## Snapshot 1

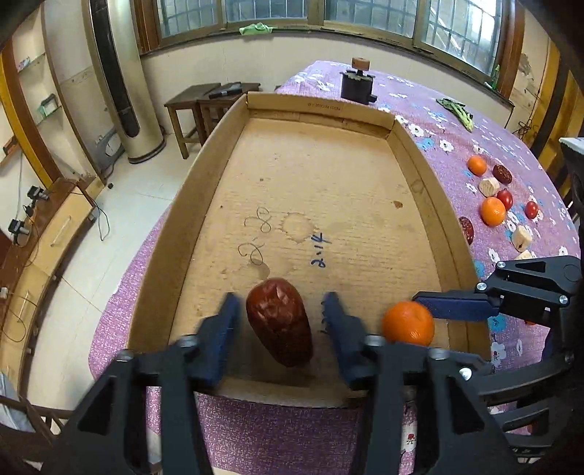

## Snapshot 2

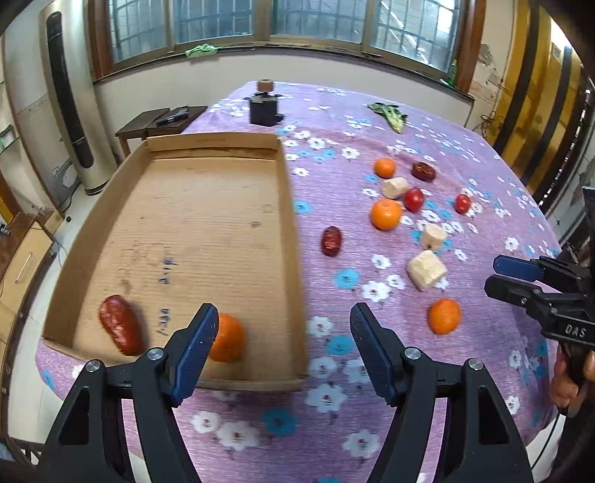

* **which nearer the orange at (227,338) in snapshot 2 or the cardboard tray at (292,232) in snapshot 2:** orange
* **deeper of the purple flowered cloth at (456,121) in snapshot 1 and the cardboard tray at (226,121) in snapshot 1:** purple flowered cloth
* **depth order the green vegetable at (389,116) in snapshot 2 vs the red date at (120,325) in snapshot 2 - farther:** green vegetable
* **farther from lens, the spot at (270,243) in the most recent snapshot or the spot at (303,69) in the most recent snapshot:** spot at (303,69) in the most recent snapshot
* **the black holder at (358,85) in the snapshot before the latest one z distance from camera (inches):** 12.3
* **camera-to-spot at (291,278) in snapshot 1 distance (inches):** 5.6
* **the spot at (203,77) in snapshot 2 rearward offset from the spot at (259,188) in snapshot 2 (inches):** 33.3
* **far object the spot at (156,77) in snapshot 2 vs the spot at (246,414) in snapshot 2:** spot at (156,77) in snapshot 2
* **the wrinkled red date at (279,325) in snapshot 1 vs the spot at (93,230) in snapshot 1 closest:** wrinkled red date at (279,325) in snapshot 1
